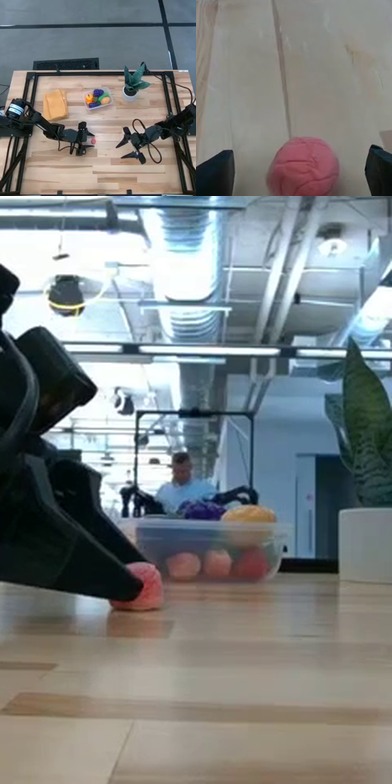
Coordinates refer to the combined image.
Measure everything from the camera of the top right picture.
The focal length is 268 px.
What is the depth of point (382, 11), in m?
0.198
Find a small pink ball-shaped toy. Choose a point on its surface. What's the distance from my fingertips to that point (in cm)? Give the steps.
Where the fingertips would meet: pixel (298, 160), depth ≈ 11.0 cm
Small pink ball-shaped toy: pixel (304, 173), depth ≈ 9.8 cm
Ahead = object depth - fingertip depth = 9.8 - 11.0 = -1.2 cm
Right of the fingertips ≈ 0.1 cm
Down from the fingertips ≈ 0.3 cm
Total distance = √(ahead² + right² + down²) = √((-1.2)² + 0.1² + 0.3²) = 1.2 cm
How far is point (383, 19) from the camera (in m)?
0.192
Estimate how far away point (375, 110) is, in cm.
13.9
